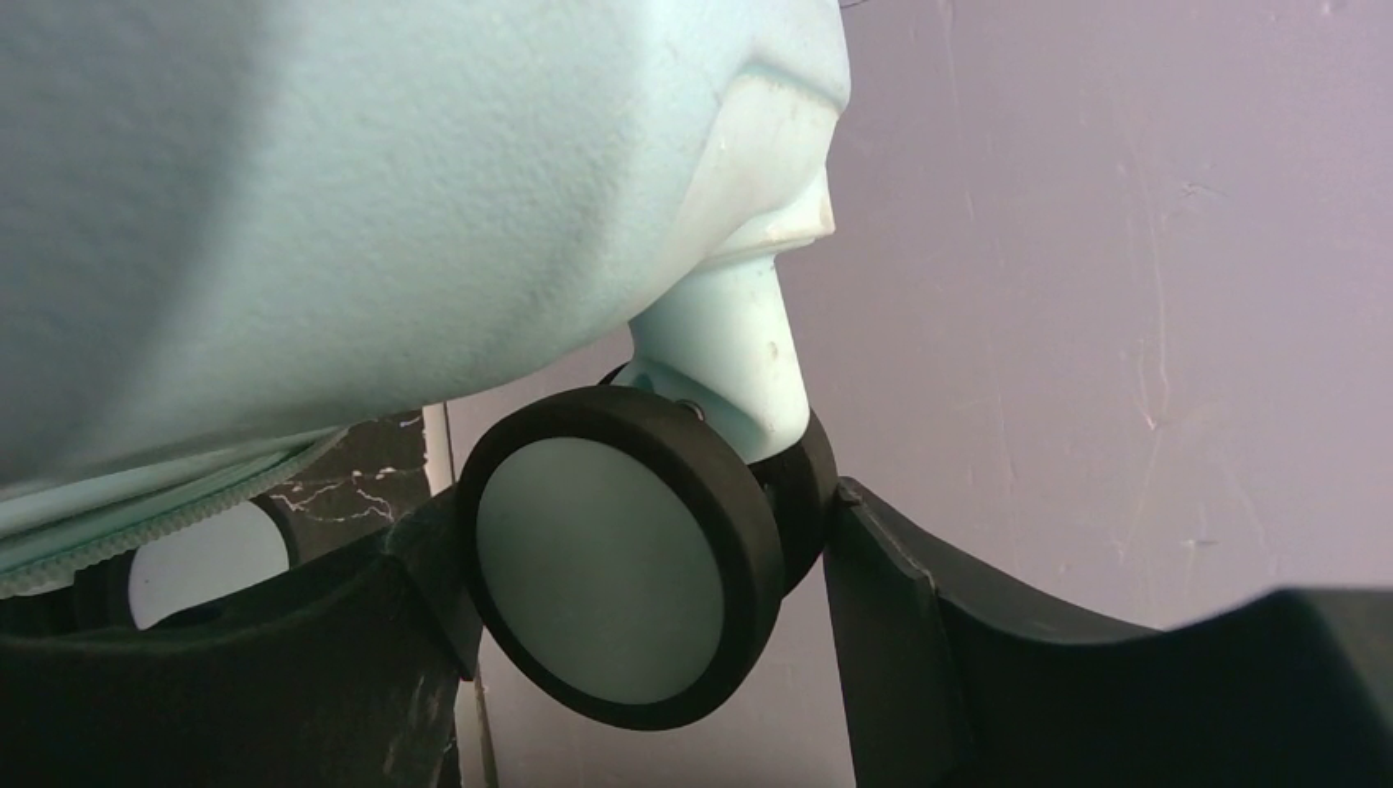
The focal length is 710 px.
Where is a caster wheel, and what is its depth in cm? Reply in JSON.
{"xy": [616, 517], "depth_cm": 9.5}
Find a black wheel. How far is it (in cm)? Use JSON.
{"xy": [795, 476], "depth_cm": 11.0}
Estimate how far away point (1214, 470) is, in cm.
22.0
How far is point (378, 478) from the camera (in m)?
0.29
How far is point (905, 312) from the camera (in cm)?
25.8
